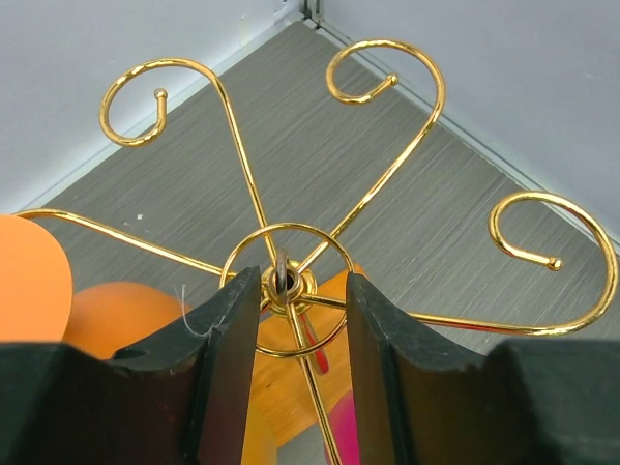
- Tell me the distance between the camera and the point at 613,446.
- roughly 1.2 in
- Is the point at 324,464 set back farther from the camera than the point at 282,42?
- no
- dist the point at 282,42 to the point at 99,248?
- roughly 16.1 in
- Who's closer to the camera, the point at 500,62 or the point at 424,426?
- the point at 424,426
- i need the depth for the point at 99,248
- roughly 20.1 in
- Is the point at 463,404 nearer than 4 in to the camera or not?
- yes
